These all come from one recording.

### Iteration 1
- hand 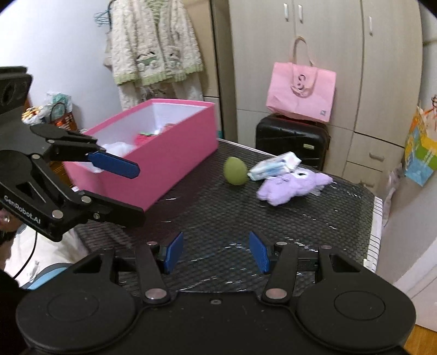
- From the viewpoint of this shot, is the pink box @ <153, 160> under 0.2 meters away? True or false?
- false
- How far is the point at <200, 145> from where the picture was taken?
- The camera is separated from the point at <200, 145> by 0.412 meters.
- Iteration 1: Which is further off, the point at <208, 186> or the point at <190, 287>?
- Comparing how far the point at <208, 186> and the point at <190, 287> are from the camera, the farther is the point at <208, 186>.
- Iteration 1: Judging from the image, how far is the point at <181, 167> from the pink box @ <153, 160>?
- The estimated distance from the pink box @ <153, 160> to the point at <181, 167> is 0.080 meters.

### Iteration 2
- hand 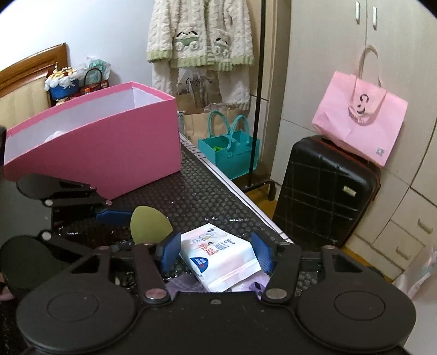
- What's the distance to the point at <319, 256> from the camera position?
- The distance between the lens and the point at <319, 256> is 0.082 meters.
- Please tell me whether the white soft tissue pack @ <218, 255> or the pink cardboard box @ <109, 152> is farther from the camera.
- For the white soft tissue pack @ <218, 255> versus the pink cardboard box @ <109, 152>, the deeper object is the pink cardboard box.
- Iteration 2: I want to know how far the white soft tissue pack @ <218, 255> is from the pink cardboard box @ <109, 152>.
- The estimated distance from the pink cardboard box @ <109, 152> to the white soft tissue pack @ <218, 255> is 0.175 meters.
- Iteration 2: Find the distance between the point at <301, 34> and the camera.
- The image puts the point at <301, 34> at a depth of 0.638 meters.
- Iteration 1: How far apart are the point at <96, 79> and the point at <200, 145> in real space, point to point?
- The Euclidean distance from the point at <96, 79> to the point at <200, 145> measures 1.465 meters.
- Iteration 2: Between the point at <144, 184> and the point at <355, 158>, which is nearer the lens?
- Between the point at <355, 158> and the point at <144, 184>, the one more in the foreground is the point at <144, 184>.
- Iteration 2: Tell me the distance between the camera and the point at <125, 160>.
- The point at <125, 160> appears at a camera distance of 0.235 meters.
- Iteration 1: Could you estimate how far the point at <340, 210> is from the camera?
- The scene depth at the point at <340, 210> is 0.294 meters.
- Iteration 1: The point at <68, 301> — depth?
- The point at <68, 301> lies at roughly 0.043 meters from the camera.
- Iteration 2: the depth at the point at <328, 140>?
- Relative to the camera, the point at <328, 140> sits at a depth of 0.702 meters.
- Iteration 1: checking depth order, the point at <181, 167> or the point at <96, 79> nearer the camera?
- Between the point at <181, 167> and the point at <96, 79>, the one that comes first in depth is the point at <181, 167>.
